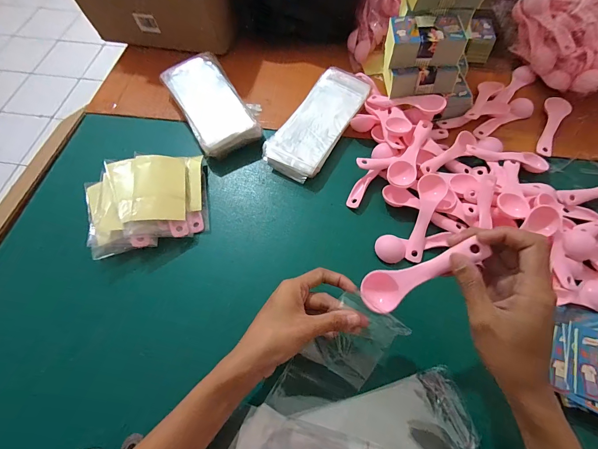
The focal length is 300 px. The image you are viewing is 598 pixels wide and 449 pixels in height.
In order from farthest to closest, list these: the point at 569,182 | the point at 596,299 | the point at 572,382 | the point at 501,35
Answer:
1. the point at 501,35
2. the point at 569,182
3. the point at 596,299
4. the point at 572,382

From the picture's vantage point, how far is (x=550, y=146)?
0.419 meters

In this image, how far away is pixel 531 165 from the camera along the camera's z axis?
1.308 feet

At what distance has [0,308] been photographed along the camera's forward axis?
399 mm

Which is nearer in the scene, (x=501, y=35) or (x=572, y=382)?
(x=572, y=382)

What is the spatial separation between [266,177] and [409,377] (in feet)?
0.985

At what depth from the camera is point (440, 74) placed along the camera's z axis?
1.329ft

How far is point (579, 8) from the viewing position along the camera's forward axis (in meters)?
0.417

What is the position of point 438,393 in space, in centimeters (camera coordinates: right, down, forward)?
(14.1, 16.9, 30.7)

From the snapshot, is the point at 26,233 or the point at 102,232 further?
the point at 26,233

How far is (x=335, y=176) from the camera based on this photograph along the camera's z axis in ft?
1.405

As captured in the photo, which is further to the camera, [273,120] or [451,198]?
[273,120]

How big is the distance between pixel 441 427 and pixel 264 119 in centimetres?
44.7

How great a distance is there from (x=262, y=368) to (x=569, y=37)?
611 mm

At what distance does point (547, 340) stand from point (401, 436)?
0.159 meters

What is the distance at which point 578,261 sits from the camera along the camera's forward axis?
341 millimetres

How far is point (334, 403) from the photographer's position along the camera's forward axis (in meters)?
0.299

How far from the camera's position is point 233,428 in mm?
307

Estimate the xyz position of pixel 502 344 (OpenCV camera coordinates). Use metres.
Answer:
(0.146, 0.085, 0.214)

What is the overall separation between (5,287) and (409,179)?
54.2 cm

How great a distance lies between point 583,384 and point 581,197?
234mm

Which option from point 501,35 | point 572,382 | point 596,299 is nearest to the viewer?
point 572,382

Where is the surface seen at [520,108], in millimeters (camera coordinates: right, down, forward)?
(343, -180, 447)
